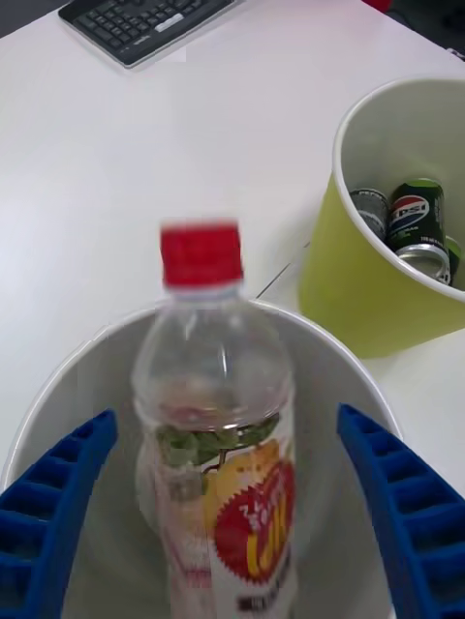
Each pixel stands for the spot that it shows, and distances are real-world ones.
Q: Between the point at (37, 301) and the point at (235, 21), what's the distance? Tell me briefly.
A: approx 58.8 centimeters
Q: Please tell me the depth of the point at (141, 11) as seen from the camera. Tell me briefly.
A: Looks like 63.3 centimeters.
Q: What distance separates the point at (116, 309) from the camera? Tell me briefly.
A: That's 44.7 centimeters.
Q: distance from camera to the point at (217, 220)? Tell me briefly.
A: It's about 50.4 centimeters away.
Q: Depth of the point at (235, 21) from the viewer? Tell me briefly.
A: It's 65.8 centimeters away.
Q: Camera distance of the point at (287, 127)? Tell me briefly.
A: Depth: 57.4 centimeters.
